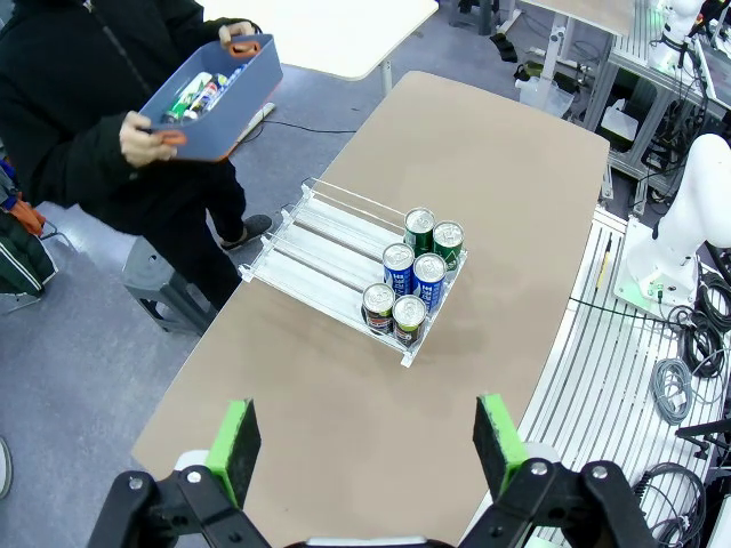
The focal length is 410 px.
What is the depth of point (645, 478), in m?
0.654
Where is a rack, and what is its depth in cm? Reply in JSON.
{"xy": [321, 257], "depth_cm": 81.7}
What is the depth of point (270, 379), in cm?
71.6
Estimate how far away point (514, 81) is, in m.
2.368
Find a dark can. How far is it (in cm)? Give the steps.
Position in the image: (409, 308)
Endpoints: (394, 320), (424, 320)
Apparent span = 424 - 394 = 30 px
Physical span ≈ 4.5 cm
Distance from the camera = focal length * physical span / apparent span = 410 * 4.5 / 30 = 61.5 cm
